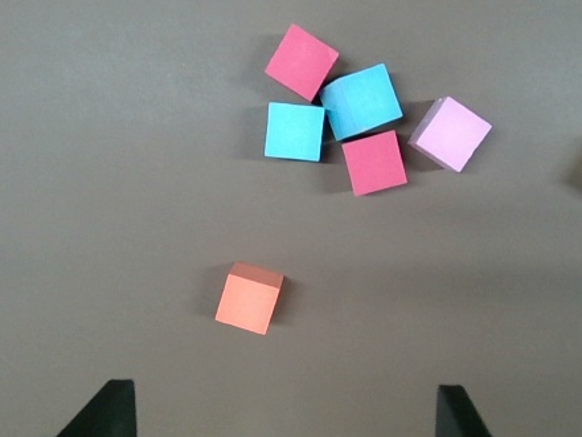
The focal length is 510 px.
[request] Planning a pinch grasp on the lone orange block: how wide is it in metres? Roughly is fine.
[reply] 0.06
